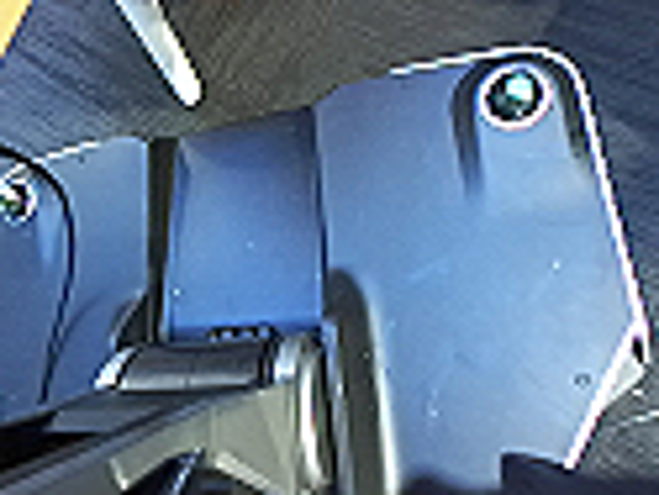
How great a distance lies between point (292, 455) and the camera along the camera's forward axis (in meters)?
0.32

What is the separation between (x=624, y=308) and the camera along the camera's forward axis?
0.37 m

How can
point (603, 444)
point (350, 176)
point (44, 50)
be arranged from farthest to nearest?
point (44, 50)
point (603, 444)
point (350, 176)

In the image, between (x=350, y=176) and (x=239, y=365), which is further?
(x=350, y=176)

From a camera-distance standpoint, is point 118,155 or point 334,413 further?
point 118,155

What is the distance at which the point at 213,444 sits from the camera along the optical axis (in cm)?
23.8

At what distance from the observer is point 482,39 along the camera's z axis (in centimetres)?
67.8

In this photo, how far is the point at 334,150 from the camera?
466mm

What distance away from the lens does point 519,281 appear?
397mm

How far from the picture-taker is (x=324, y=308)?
16.86 inches

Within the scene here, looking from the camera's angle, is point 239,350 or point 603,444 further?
point 603,444

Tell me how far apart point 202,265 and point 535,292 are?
32.3cm

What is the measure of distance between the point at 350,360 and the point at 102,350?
268 millimetres

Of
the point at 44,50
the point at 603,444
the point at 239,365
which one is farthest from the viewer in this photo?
the point at 44,50

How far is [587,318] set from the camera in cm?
37.8

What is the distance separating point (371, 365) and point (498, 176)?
0.652 ft

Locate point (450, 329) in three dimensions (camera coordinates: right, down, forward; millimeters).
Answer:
(101, 69, 402)

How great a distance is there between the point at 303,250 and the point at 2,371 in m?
0.38

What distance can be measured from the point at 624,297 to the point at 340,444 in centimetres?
24.7

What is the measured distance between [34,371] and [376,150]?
0.45 m

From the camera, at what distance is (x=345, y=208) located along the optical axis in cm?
44.9

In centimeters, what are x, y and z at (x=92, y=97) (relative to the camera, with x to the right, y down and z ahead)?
(-45.4, -28.9, 83.8)

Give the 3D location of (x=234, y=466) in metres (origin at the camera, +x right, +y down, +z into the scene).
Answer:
(-0.054, 0.125, 0.257)
